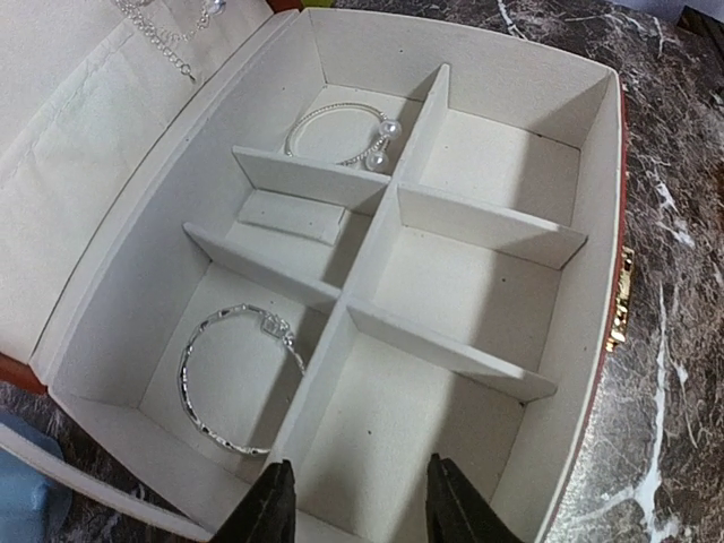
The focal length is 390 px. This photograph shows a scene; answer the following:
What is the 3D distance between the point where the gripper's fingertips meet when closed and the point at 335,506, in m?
0.062

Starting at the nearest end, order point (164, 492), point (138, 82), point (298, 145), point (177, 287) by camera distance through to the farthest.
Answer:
point (164, 492)
point (138, 82)
point (177, 287)
point (298, 145)

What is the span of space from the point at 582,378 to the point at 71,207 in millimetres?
192

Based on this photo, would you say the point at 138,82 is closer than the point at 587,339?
No

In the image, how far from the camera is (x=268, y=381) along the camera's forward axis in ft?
0.521

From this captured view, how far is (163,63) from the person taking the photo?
0.144m

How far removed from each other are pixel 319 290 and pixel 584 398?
9.7cm

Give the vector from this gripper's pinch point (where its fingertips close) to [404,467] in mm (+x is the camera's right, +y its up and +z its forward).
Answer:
(18, -24, 49)

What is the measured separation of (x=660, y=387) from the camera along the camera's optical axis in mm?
135

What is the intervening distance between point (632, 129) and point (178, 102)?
0.265 metres

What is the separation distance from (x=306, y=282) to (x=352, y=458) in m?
0.074

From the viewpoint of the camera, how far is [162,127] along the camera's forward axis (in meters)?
0.154

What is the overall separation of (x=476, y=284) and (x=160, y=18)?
0.188m

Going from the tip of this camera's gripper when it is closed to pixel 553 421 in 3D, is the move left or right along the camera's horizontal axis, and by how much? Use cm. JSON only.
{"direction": "right", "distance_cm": 6.2}

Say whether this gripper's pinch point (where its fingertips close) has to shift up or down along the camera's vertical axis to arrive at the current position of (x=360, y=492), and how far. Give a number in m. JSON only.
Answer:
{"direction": "down", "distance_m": 0.035}

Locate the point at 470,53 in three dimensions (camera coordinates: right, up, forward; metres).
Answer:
(0.059, 0.110, 0.167)

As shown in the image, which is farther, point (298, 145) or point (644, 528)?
point (298, 145)

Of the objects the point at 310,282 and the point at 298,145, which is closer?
the point at 310,282

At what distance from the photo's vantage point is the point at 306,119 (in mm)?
216

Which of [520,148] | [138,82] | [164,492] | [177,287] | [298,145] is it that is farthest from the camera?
[298,145]

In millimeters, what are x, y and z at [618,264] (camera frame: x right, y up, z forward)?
(86, 3, 106)

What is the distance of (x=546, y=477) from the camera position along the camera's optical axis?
0.092 m

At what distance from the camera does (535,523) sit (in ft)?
0.273

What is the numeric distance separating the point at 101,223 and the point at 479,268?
0.166 meters

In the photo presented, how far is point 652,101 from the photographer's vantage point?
0.660 ft

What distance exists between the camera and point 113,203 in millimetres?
142

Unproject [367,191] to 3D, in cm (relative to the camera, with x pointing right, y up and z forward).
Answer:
(0.6, 3.5, 16.6)
